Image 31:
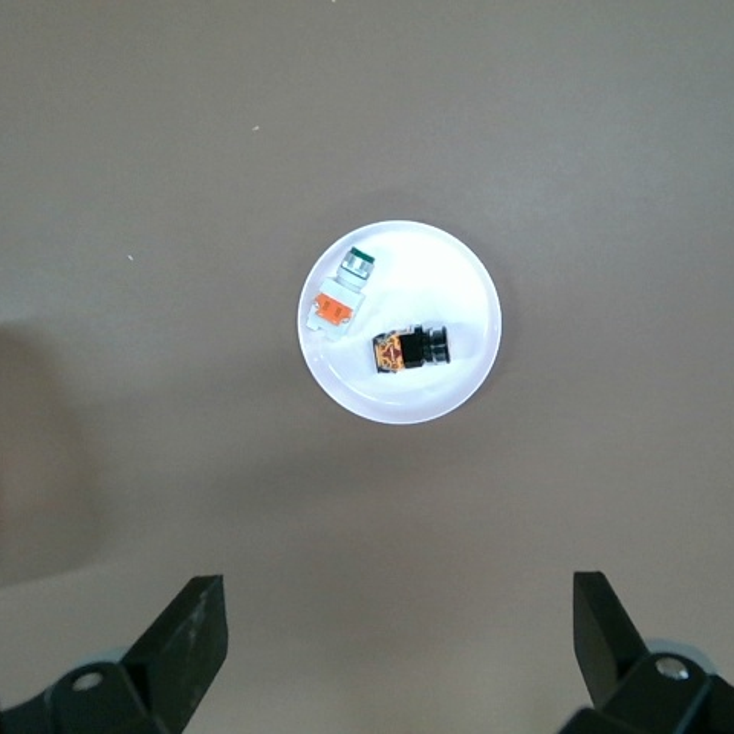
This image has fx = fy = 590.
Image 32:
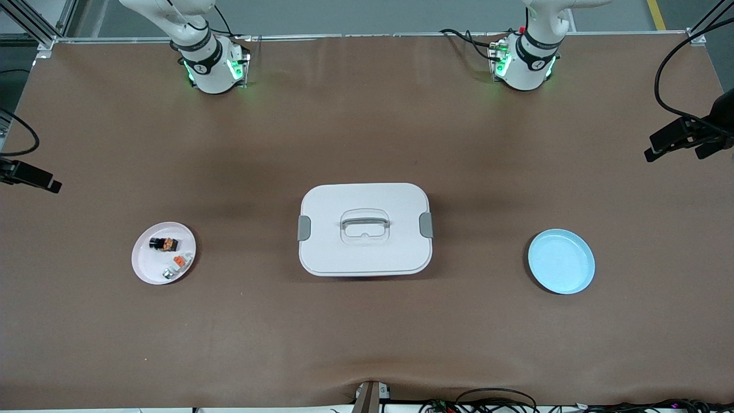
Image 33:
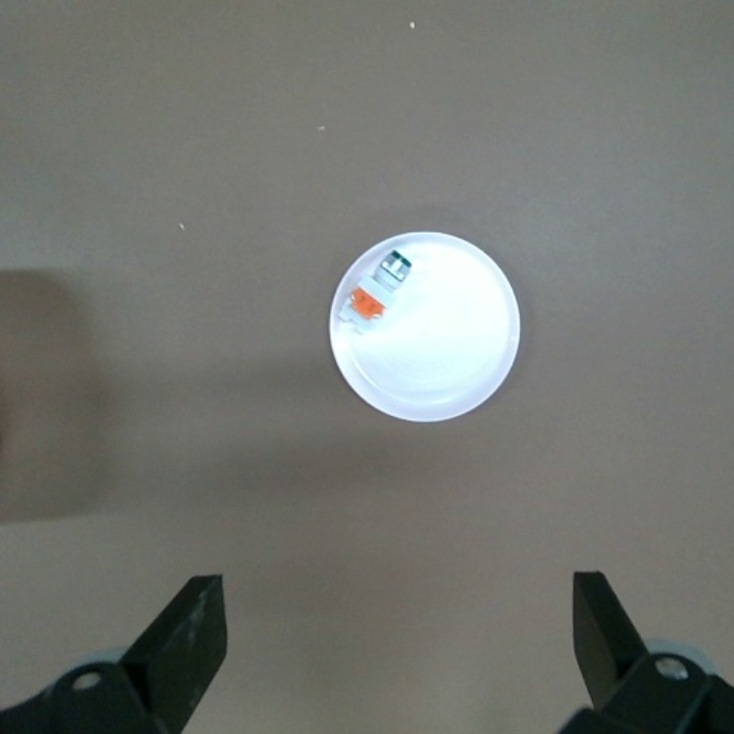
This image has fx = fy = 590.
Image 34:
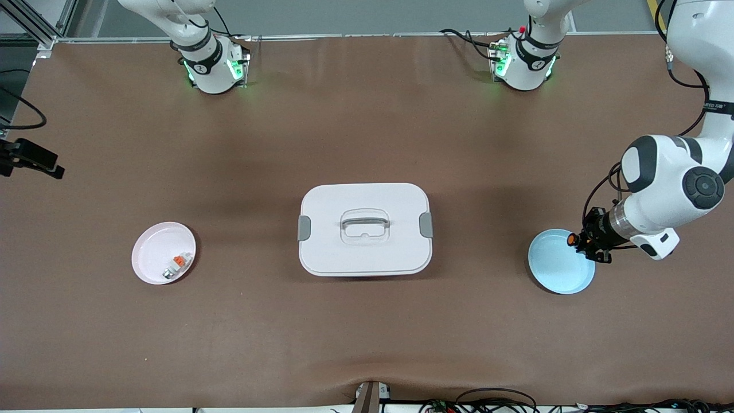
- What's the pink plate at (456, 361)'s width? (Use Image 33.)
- 18.6 centimetres
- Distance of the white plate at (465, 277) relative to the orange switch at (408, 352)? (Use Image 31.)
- 8.5 centimetres
